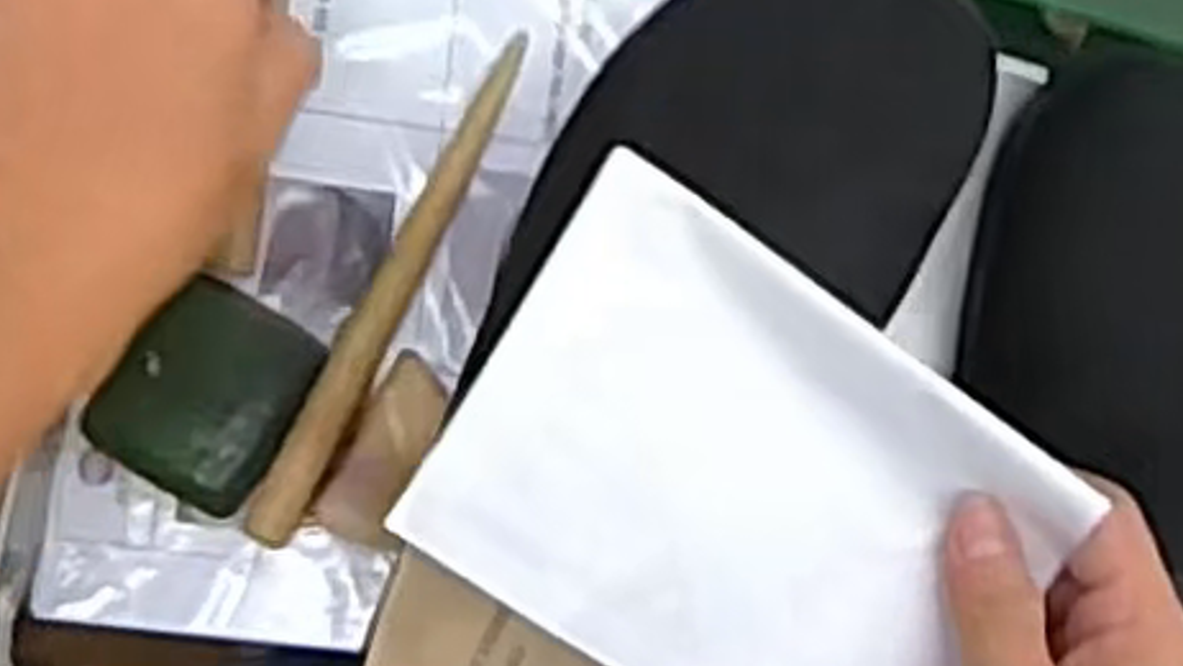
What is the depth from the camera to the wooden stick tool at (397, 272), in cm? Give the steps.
Edges: (526, 41), (261, 540)
Real size parallel to the image plane ≈ 17.9 cm
Size in pixels = √((526 − 261)² + (540 − 41)²) = 565 px
Focal length ≈ 1720 px
Distance from the camera = focal length × real size ÷ size in pixels = 1720 × 17.9 ÷ 565 = 54.5 cm
